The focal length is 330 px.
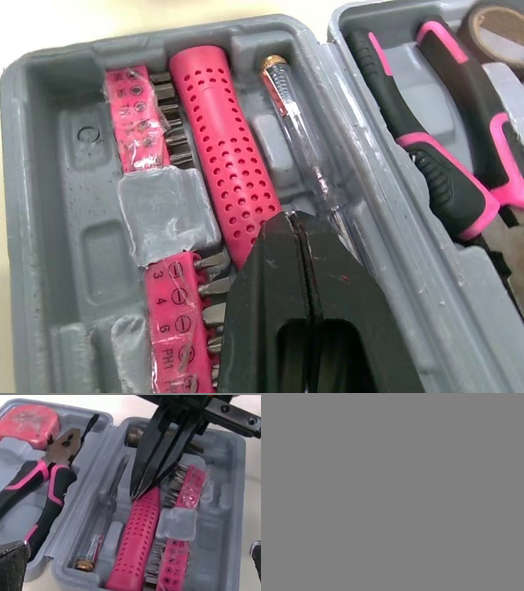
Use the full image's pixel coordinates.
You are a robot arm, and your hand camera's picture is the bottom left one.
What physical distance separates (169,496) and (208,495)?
0.031 metres

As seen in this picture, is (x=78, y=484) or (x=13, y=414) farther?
(x=13, y=414)

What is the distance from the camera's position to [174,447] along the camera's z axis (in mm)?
245

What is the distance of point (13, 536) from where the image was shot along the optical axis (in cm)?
23.6

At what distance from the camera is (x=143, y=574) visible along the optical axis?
215mm

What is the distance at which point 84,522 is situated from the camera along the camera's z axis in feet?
0.794

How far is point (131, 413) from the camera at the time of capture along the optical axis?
14.65 inches

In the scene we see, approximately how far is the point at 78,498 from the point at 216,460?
135 millimetres

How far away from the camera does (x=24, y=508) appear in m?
0.255

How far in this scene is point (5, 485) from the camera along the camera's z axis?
0.274m

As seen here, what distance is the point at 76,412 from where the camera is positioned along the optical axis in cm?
34.4

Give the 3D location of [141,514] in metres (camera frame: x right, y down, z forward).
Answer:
(0.008, 0.016, 0.245)

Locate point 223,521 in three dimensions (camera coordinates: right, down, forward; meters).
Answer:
(0.072, 0.023, 0.260)

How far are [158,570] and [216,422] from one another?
0.359ft

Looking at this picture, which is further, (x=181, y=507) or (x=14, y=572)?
(x=181, y=507)

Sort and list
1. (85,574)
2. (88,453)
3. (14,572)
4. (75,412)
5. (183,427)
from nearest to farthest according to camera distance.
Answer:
(14,572), (85,574), (183,427), (88,453), (75,412)

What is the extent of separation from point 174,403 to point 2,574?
191 mm
